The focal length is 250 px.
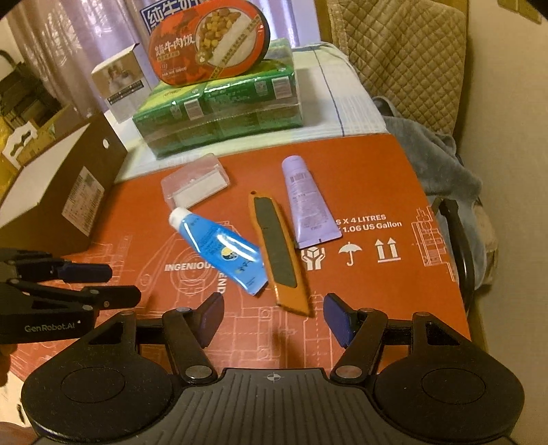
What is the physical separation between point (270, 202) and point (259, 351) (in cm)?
15.0

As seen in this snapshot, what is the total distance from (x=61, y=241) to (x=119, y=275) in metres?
0.144

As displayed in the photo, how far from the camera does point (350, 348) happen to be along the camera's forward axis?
6.9cm

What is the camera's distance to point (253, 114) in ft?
1.128

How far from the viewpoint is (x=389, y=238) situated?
0.239m

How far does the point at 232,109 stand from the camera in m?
0.337

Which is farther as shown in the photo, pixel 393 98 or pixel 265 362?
pixel 393 98

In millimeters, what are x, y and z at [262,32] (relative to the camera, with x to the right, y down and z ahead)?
(-13, -272, 260)

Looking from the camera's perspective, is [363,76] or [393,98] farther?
[393,98]

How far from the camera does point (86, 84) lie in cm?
122.0

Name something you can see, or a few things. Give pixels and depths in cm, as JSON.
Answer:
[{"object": "quilted cushion", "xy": [400, 51], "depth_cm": 49.8}, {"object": "red printed board", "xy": [376, 178], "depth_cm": 28.5}, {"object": "orange utility knife", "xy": [277, 253], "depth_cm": 23.3}, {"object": "brown cardboard box", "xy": [58, 185], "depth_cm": 27.1}, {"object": "lilac tube", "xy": [306, 202], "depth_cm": 26.4}, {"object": "green multi-pack", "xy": [219, 102], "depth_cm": 32.7}]

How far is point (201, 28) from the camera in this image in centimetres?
27.0

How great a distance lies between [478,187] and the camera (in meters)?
0.518

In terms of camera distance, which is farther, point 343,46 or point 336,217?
point 343,46

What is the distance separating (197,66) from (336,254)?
1.101ft

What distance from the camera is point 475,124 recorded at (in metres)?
0.584

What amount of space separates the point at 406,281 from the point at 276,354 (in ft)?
0.435

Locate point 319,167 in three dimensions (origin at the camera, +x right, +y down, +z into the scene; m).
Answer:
(0.059, -0.088, 0.314)
